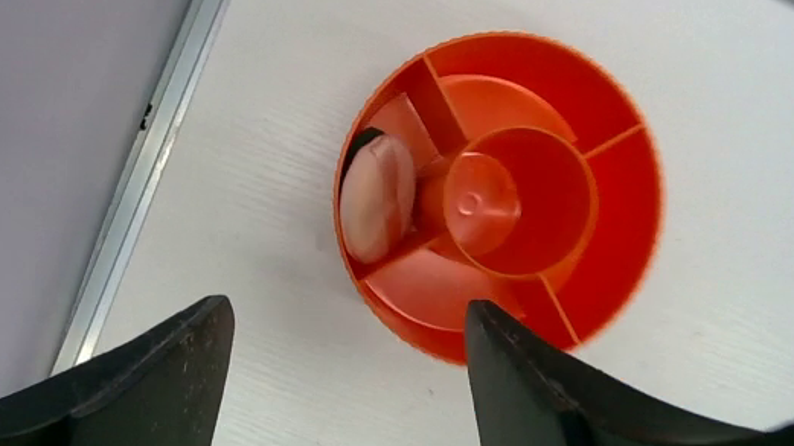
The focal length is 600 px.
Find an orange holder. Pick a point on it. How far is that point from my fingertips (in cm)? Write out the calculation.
Where the fingertips would meet: at (348, 308), depth ≈ 14.9 cm
Orange holder: at (617, 209), depth ≈ 28.4 cm
Ahead = object depth - fingertip depth = 28.4 - 14.9 = 13.5 cm
Right of the fingertips ≈ 12.4 cm
Down from the fingertips ≈ -3.2 cm
Distance = √(ahead² + right² + down²) = √(13.5² + 12.4² + (-3.2)²) = 18.6 cm
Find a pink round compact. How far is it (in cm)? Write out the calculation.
Pixel: (378, 198)
Edge pixels: (369, 263), (385, 134)
Apparent size = √((385 - 369)² + (263 - 134)²) = 130 px
Real size ≈ 5.9 cm
Distance from the camera = focal length × real size / apparent size = 600 × 5.9 / 130 = 27.2 cm
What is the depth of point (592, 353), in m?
0.37
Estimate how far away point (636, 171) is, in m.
0.27
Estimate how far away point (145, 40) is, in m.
0.32
